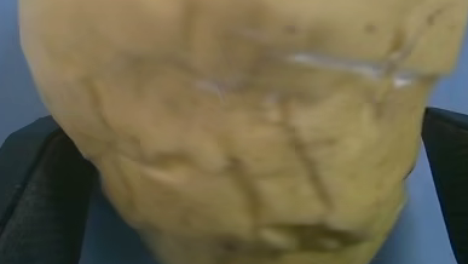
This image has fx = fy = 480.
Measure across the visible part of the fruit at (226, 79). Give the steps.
True size ≈ 5.8 cm
Endpoints: (34, 79), (438, 79)
Size in the image = 438 - 34 = 404 px
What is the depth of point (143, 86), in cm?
6.2
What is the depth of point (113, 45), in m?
0.061
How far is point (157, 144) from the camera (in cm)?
6.4
